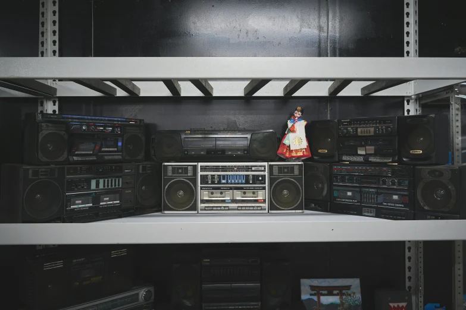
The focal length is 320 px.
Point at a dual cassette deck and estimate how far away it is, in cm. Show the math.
Location: (233, 187)
Endpoints: (198, 187), (267, 187)
Size in the image = 267 - 198 = 69 px
Actual size ≈ 31.5 cm
Distance from the camera = focal length · actual size / size in the image = 320 · 31.5 / 69 = 146.1 cm
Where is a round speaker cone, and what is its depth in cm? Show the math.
Location: (42, 199)
Endpoints: (31, 216), (54, 182)
Size in the image = √((54 - 31)² + (216 - 182)²) = 41 px
Actual size ≈ 16.5 cm
Distance from the camera = focal length · actual size / size in the image = 320 · 16.5 / 41 = 128.8 cm
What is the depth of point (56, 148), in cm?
130.4
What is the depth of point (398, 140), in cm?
134.7
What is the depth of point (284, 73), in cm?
110.7
